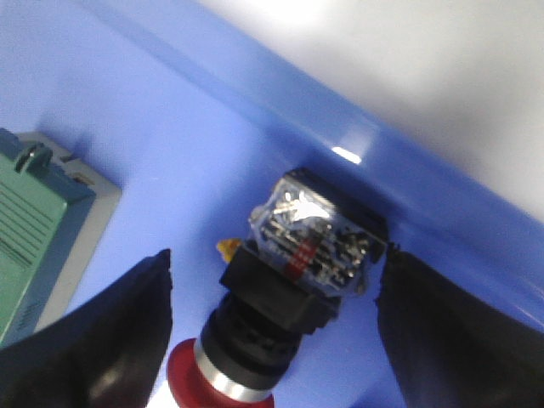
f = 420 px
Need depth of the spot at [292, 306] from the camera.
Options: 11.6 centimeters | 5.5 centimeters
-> 11.6 centimeters
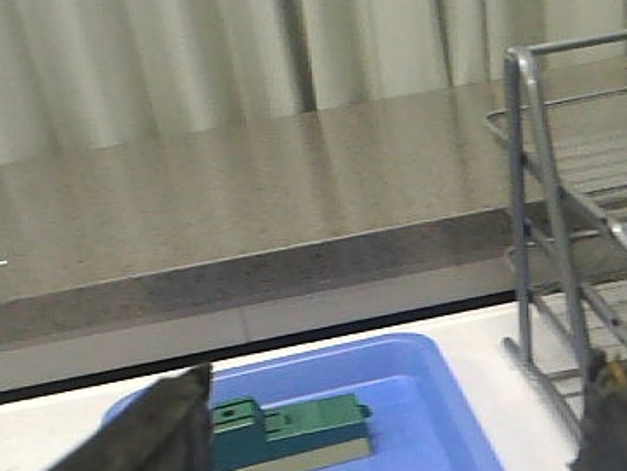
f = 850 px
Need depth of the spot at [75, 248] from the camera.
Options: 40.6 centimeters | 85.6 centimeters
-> 85.6 centimeters
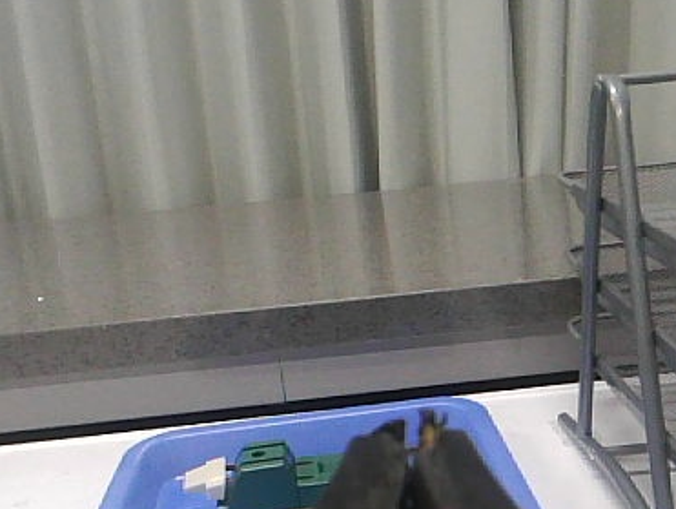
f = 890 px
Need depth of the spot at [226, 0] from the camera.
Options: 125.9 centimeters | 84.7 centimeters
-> 125.9 centimeters
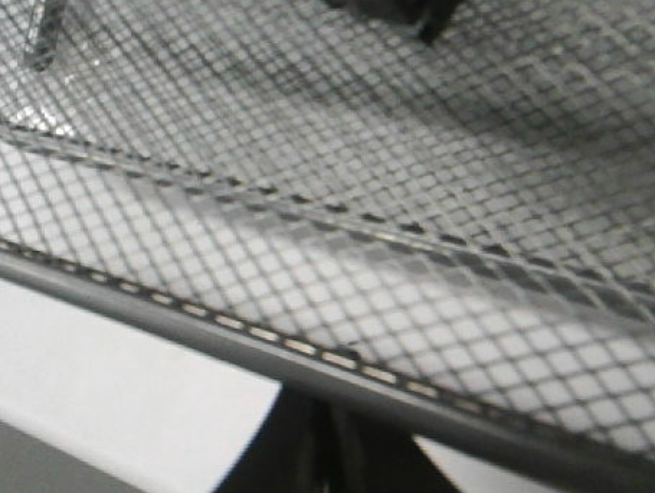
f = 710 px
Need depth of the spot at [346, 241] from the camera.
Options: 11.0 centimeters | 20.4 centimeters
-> 20.4 centimeters
